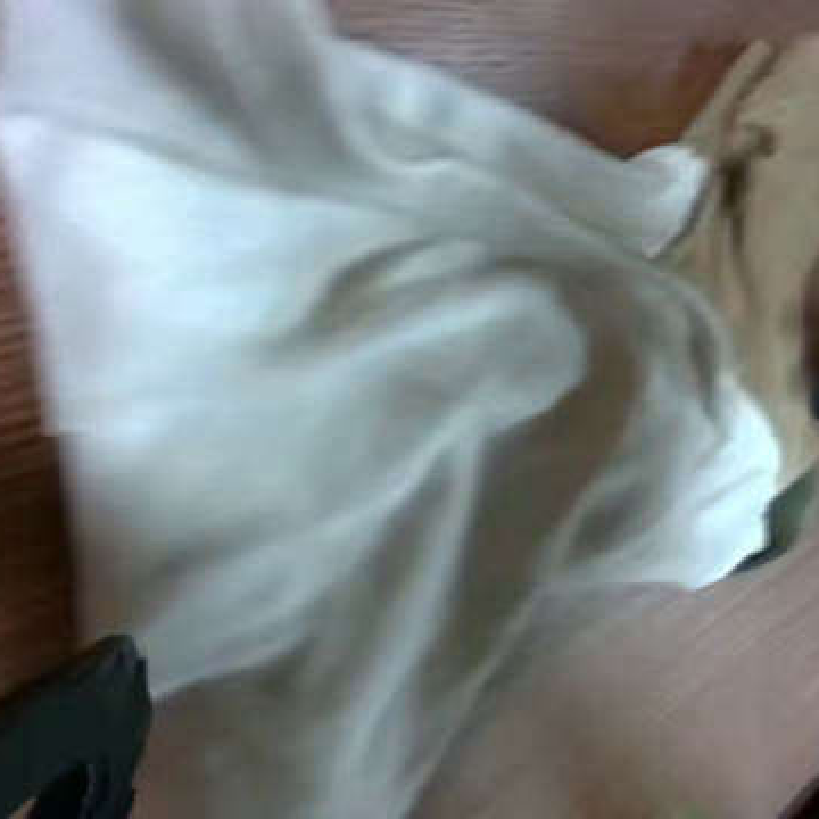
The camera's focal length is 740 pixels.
What up/down adjustment of the end effector, in its own frame, centers it on the white cloth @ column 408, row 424?
Up 0.003 metres
Identify whether the white cloth is left or right of the gripper in the image.
Left
Along the gripper's pointing direction, would the white cloth lie beyond a 0.052 metres advance?
Yes
